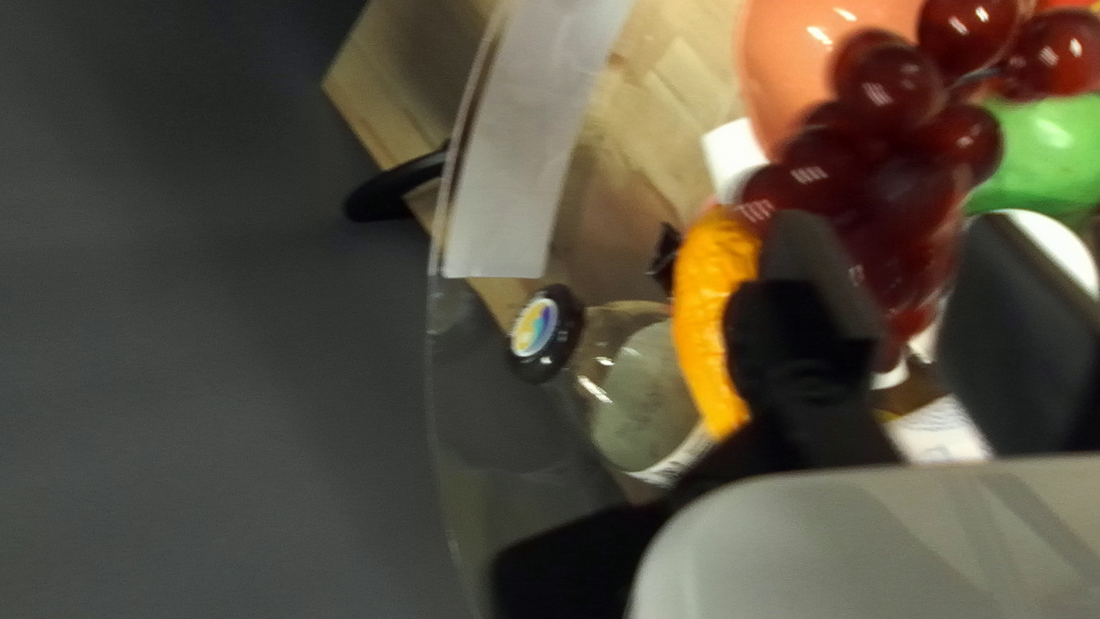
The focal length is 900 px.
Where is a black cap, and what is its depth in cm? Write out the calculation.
Pixel: (544, 332)
Opposite edges: (522, 377), (567, 287)
Size in the image = √((567 - 522)² + (377 - 287)²) = 101 px
Physical size ≈ 4.0 cm
Depth = focal length × physical size / size in the image = 900 × 4.0 / 101 = 35.6 cm
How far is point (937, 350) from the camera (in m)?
0.163
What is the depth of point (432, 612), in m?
0.463
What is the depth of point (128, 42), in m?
0.597
